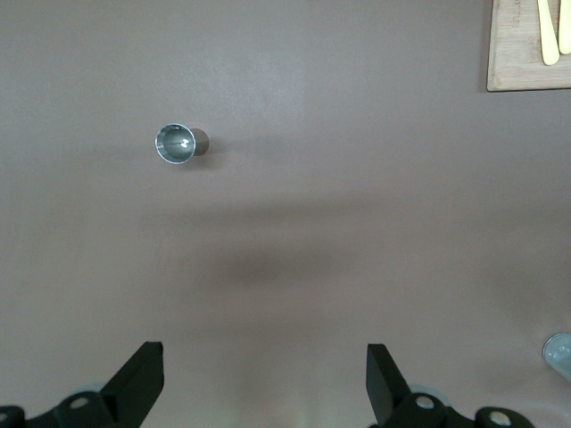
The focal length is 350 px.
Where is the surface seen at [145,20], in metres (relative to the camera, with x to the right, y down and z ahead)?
(-0.199, -0.274, 0.477)

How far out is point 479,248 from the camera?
587 millimetres

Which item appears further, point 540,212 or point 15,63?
point 540,212

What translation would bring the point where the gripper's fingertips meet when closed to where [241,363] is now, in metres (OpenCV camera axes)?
(-0.075, 0.200, 0.456)

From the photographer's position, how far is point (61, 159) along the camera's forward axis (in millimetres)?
518

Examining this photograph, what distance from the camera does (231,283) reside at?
1.907 ft

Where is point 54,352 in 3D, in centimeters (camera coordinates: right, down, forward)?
(-40.7, 23.5, 59.7)

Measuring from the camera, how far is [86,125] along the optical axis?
508 millimetres

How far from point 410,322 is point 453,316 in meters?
0.08

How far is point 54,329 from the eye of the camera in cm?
58.6

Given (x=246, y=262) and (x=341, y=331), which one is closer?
(x=246, y=262)

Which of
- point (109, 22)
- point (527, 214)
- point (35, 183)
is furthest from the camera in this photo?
point (527, 214)

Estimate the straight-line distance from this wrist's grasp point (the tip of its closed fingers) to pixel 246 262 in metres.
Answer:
0.41

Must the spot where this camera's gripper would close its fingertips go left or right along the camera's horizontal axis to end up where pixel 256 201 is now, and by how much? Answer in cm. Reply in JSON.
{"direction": "left", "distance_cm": 4.0}

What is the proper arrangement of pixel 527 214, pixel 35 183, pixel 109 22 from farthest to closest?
pixel 527 214 → pixel 35 183 → pixel 109 22

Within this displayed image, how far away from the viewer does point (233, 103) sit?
51.0 centimetres

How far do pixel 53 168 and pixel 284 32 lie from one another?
15.73 inches

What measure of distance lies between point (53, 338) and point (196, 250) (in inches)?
11.77

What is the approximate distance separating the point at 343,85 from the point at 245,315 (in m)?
0.41

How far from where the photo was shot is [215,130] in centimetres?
51.9

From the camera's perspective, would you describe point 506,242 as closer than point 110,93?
No

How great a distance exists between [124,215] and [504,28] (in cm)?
62.8

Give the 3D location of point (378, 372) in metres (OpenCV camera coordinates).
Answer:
(0.033, 0.057, 0.128)

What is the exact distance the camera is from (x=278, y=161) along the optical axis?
1.755 ft

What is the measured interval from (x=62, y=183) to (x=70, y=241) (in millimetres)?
93

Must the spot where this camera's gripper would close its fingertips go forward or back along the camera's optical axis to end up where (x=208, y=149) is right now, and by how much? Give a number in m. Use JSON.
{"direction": "forward", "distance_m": 0.361}

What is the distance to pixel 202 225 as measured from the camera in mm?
554
